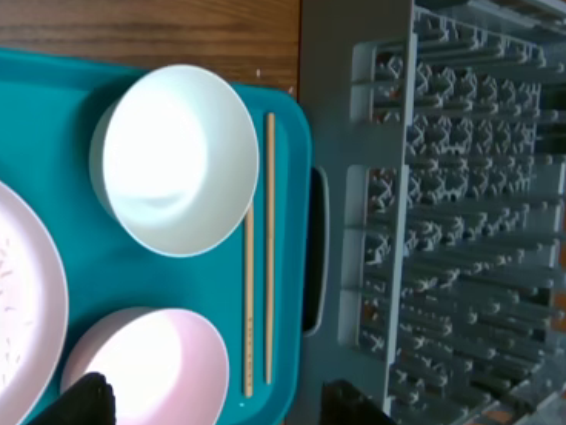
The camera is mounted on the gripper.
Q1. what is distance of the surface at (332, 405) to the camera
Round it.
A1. 9 centimeters

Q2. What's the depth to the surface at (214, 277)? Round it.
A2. 40 centimeters

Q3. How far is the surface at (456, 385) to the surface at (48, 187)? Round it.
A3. 54 centimeters

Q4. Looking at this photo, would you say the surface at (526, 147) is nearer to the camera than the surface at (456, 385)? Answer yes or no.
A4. no

